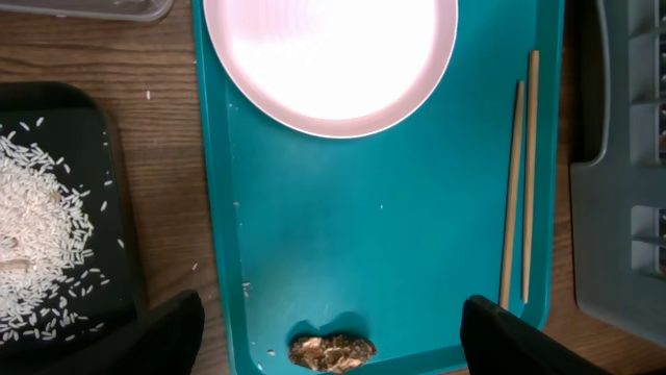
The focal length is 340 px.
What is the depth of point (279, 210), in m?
0.27
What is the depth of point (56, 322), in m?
0.24
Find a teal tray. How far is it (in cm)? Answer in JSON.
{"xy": [359, 220], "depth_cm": 28.6}
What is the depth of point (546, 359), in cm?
6.0
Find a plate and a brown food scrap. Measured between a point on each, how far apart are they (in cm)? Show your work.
Plate: at (336, 63), depth ≈ 26.0 cm
Brown food scrap: at (336, 354), depth ≈ 27.5 cm
Difference across the image ≈ 23.2 cm
Depth difference = 27.5 − 26.0 = 1.5 cm
Straight-line distance = √(difference across the image² + depth difference²) = √(23.2² + 1.5²) = 23.2 cm
